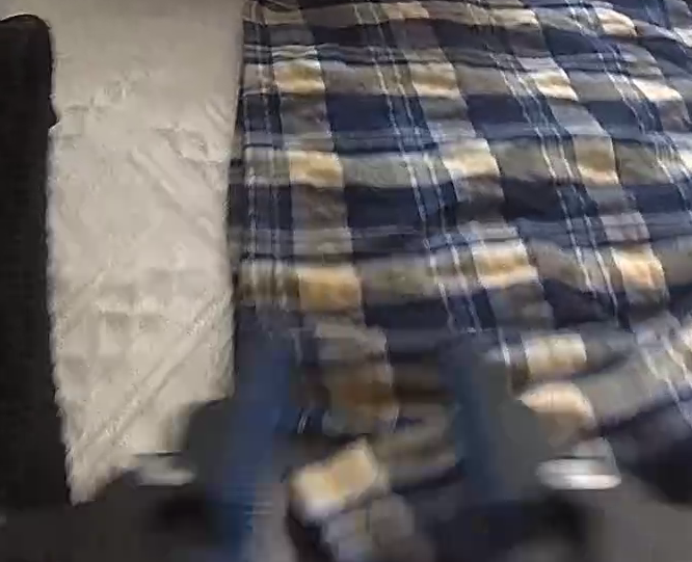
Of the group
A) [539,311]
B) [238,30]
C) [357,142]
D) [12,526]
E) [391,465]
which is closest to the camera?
[12,526]

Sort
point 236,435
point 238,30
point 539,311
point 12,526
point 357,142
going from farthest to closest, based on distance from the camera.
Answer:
1. point 238,30
2. point 357,142
3. point 539,311
4. point 236,435
5. point 12,526

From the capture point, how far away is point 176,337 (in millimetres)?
165

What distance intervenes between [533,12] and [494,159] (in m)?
0.092

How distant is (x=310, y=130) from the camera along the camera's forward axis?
0.662 feet

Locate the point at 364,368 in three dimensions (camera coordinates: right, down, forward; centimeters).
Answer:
(0.4, 2.2, 16.0)

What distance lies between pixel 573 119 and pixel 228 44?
13.4cm

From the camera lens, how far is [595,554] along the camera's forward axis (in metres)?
0.065

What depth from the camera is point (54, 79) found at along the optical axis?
0.691 ft

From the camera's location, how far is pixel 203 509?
0.264ft

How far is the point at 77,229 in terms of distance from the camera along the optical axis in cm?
17.9

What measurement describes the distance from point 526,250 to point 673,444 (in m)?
0.074

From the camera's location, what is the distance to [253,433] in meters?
0.095

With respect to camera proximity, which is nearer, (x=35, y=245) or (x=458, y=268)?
(x=35, y=245)

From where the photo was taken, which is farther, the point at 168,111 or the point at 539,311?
the point at 168,111

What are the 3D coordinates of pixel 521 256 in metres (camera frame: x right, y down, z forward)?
(0.051, -0.007, 0.181)

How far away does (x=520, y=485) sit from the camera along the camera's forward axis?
0.259ft

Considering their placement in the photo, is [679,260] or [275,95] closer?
[679,260]

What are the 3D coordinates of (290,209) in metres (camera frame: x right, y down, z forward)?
(-0.016, -0.021, 0.186)

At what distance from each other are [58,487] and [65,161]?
0.113 m

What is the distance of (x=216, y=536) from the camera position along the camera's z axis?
0.078 meters

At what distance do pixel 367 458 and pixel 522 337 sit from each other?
0.058 metres

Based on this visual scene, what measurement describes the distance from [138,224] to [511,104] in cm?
13.4
